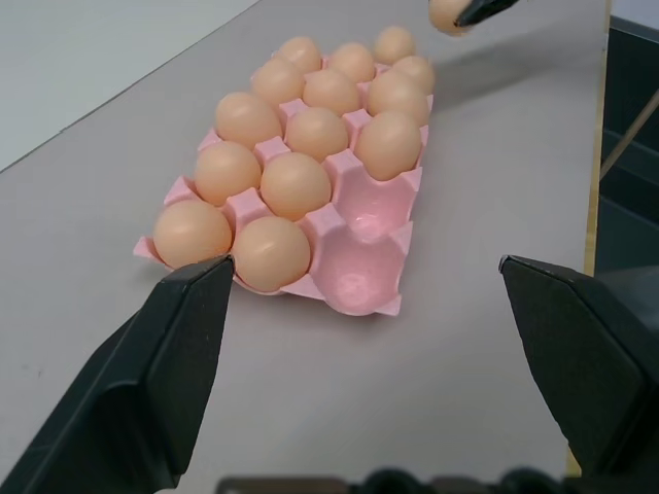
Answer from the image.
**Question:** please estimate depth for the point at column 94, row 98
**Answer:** 322 mm.

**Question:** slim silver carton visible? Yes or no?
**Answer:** No.

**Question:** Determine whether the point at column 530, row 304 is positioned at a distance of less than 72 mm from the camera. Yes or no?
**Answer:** No.

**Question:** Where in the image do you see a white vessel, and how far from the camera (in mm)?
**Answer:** This photo doesn't show any white vessel.

